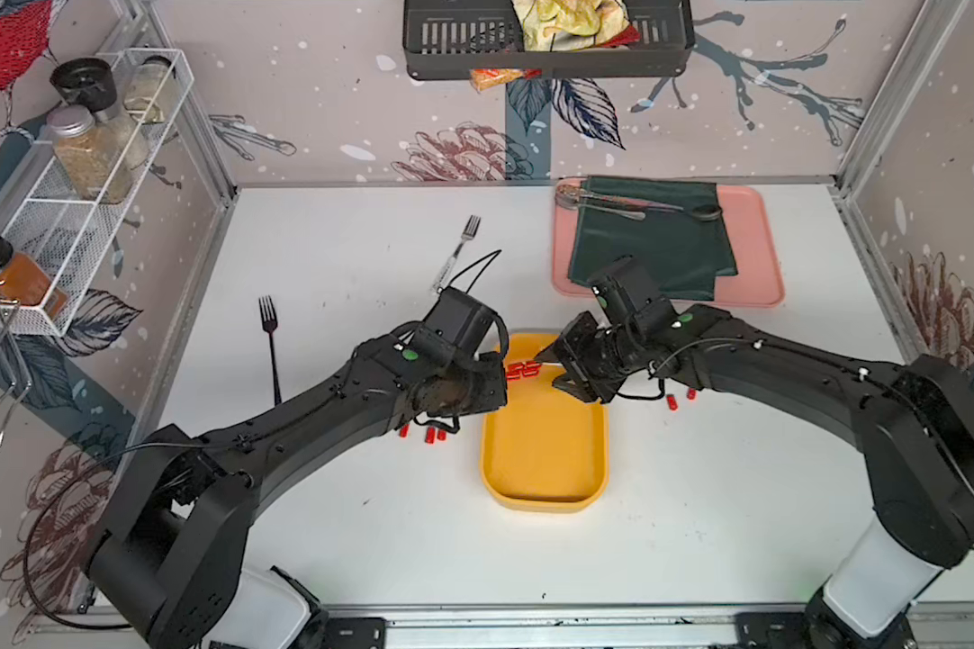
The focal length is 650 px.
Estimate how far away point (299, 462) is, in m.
0.494
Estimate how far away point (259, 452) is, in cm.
47.9
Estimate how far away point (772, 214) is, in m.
1.184
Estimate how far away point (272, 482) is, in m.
0.469
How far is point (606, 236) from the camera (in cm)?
115.1
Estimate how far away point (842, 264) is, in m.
1.112
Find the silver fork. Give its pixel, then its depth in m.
(471, 230), 1.158 m
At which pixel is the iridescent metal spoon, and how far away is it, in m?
(573, 197), 1.205 m
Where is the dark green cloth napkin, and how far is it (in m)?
(624, 229), 1.168 m
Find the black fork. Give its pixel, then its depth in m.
(266, 305), 1.051 m
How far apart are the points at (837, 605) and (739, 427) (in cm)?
31.4
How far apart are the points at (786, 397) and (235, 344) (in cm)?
79.9
